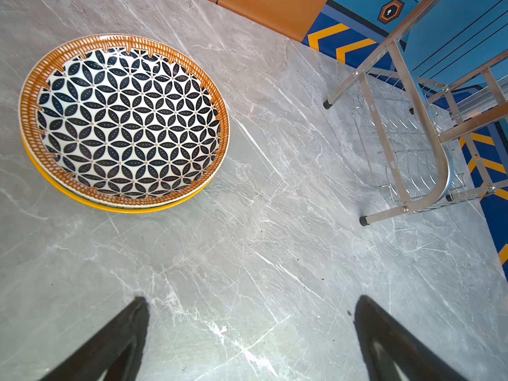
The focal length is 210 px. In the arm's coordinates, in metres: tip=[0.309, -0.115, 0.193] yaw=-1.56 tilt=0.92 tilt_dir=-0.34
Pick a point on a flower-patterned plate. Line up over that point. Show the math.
Flower-patterned plate: at (124, 121)
Going straight down, the gripper lands at: (192, 288)
Gap right in the picture ≈ -0.101 m
Gap up in the picture ≈ 0.179 m
Picture right, in the arm's axes = (cos(yaw), sin(yaw)) = (cos(-1.56), sin(-1.56)) = (0.011, -1.000)
Picture up, in the arm's axes = (-sin(yaw), cos(yaw)) = (1.000, 0.011)
Move = gap right × picture right + gap up × picture up = -0.101 × (0.011, -1.000) + 0.179 × (1.000, 0.011) = (0.178, 0.103) m
Goal = tip + move = (0.309, -0.115) + (0.178, 0.103) = (0.487, -0.012) m
Length of the move = √(0.178² + 0.103²) = 0.206 m
Lined up already (within 0.02 m)? 0.206 ≥ 0.02, so no
